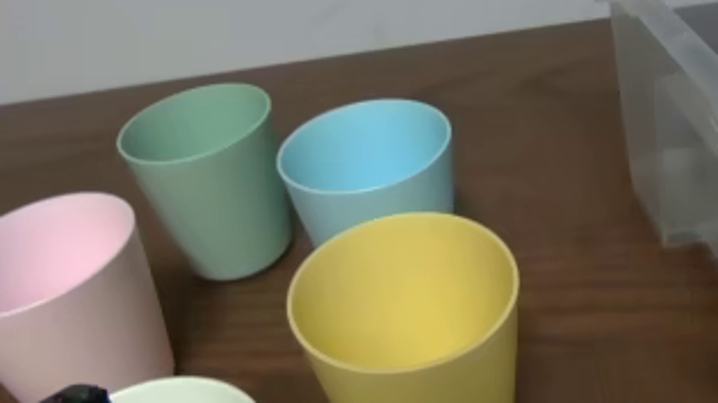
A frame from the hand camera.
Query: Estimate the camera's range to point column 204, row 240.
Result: 383 millimeters
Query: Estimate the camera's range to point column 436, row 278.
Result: 280 millimeters
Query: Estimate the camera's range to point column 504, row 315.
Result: 228 millimeters
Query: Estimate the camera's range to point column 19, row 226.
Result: 339 millimeters
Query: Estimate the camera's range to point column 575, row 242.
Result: 368 millimeters
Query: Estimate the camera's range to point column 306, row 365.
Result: 342 millimeters
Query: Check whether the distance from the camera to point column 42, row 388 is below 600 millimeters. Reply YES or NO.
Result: YES
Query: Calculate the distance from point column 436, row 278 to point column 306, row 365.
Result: 92 millimeters
